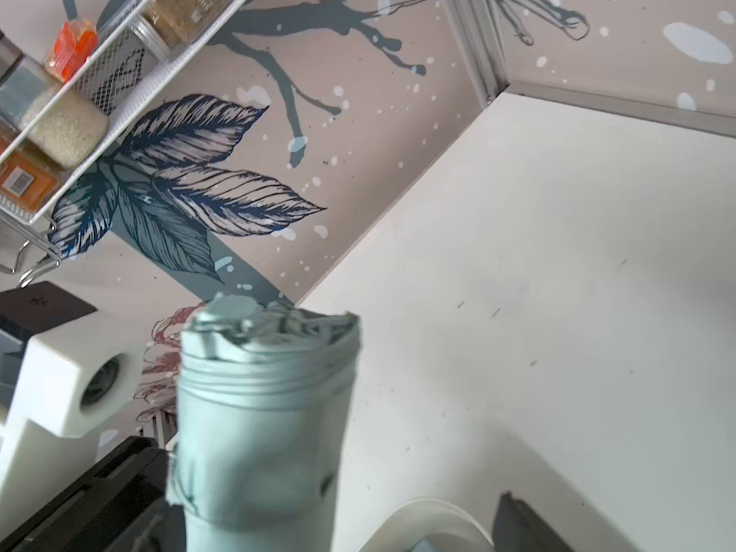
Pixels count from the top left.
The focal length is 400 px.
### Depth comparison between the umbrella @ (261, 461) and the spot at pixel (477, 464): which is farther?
the spot at pixel (477, 464)

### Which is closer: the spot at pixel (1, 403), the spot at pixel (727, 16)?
the spot at pixel (1, 403)

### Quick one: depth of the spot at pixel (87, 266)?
49.5 cm

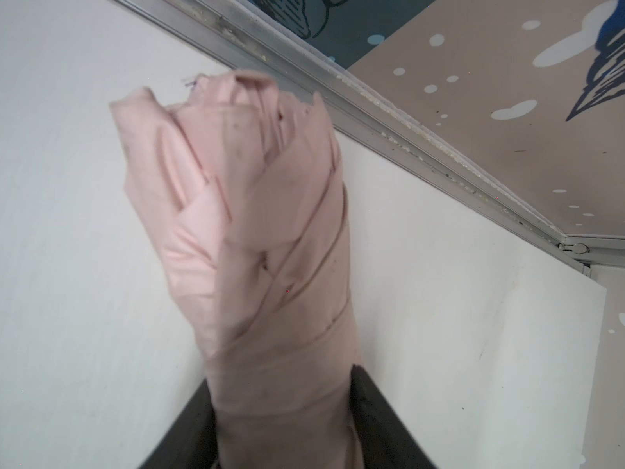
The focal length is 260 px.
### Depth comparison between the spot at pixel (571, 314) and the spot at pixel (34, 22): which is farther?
the spot at pixel (571, 314)

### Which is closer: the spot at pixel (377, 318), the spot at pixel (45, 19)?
the spot at pixel (45, 19)

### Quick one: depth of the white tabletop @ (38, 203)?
7.7 cm

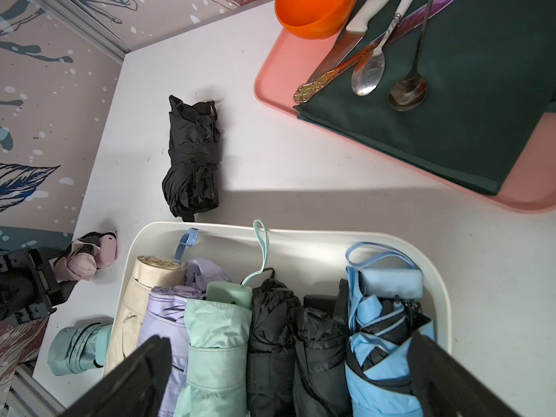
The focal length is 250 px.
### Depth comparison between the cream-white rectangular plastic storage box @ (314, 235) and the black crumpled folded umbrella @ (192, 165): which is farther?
the black crumpled folded umbrella

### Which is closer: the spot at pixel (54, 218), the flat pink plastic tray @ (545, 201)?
the flat pink plastic tray @ (545, 201)

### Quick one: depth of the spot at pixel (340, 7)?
28.7 cm

